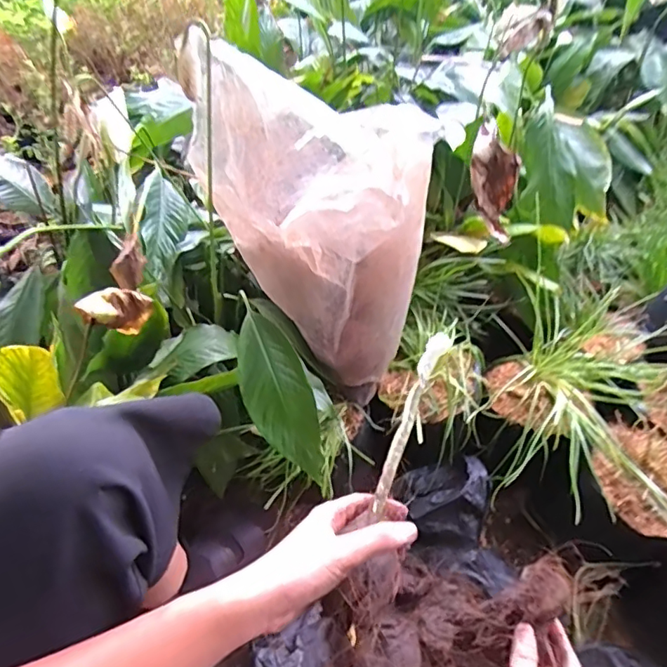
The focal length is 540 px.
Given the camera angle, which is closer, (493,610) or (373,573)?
(373,573)

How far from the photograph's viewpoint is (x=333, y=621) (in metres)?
0.715

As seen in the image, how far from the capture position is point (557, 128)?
82.1cm

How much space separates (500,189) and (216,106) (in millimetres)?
307

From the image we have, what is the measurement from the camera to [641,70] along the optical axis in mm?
1129

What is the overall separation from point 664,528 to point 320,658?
447 millimetres

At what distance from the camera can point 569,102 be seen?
45.39 inches

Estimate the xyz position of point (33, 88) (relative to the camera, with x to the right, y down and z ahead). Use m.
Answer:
(-0.677, -0.552, 1.212)

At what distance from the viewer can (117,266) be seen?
1.711 ft

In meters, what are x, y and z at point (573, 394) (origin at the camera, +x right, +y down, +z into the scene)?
(0.328, 0.084, 0.732)

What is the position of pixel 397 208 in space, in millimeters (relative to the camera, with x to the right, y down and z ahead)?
(56, -110, 472)

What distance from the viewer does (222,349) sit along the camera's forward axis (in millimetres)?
618

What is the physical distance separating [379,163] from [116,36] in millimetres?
1151

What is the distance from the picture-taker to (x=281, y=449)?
1.874 ft

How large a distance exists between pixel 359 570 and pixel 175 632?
0.406 feet

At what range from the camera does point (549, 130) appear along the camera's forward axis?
0.810m

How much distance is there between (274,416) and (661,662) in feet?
1.835

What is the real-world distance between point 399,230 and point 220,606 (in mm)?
389

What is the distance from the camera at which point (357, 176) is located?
1.608ft

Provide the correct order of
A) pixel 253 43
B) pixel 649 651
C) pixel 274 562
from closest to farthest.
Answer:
pixel 274 562 → pixel 649 651 → pixel 253 43

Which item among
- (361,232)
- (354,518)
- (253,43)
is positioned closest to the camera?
(354,518)

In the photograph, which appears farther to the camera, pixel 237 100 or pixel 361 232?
pixel 237 100
